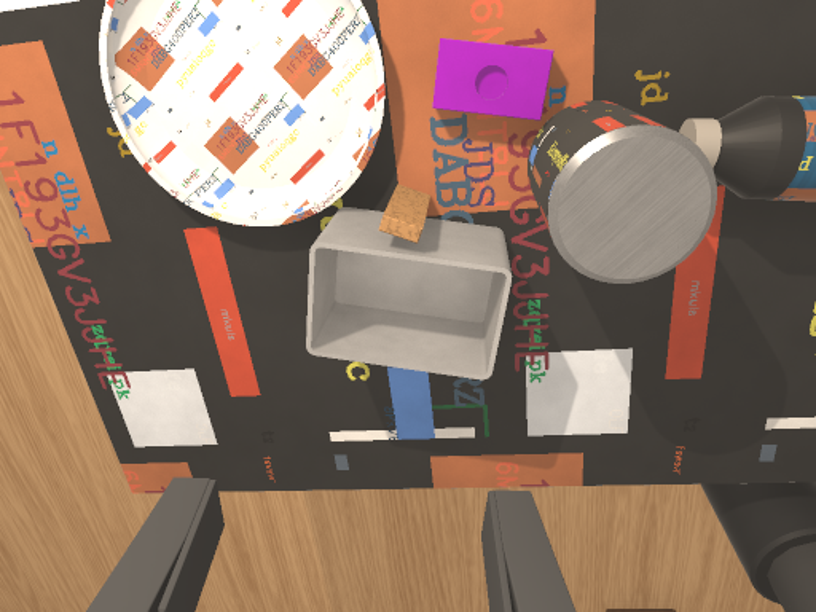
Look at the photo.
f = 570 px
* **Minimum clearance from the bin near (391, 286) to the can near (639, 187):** 30 millimetres
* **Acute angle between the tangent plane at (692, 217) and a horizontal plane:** 0°
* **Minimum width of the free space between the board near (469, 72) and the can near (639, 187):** 5 millimetres
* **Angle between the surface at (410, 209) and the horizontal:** 90°
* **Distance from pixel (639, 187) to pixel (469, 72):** 128 millimetres
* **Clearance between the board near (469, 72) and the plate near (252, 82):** 28 millimetres
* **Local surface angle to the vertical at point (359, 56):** 66°
